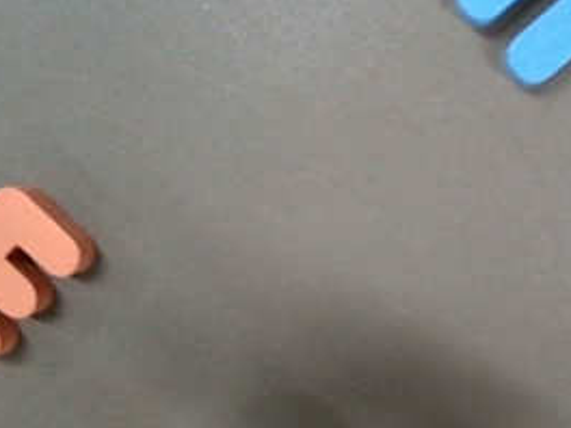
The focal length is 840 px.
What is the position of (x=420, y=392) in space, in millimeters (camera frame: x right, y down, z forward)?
(27, 35, 162)

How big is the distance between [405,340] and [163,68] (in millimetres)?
69

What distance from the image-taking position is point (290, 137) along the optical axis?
0.16m

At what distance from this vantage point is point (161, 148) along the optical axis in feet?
0.55

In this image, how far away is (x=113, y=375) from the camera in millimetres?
172

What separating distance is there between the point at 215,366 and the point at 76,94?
0.06 m

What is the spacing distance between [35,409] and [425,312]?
8.1 cm

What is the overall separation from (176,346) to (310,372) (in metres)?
0.03

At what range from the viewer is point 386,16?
6.20 inches

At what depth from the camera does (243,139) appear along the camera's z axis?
16.4 cm

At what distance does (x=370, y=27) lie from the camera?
15.8 cm

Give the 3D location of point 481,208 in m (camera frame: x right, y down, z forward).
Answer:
(0.037, -0.001, 0.157)

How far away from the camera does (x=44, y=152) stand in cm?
17.0

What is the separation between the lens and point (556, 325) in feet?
0.51

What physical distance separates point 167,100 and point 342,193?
0.04 m

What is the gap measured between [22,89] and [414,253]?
0.08 meters

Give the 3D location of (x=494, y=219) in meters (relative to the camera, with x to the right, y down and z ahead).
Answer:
(0.040, 0.001, 0.157)

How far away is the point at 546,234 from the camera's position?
0.510 ft
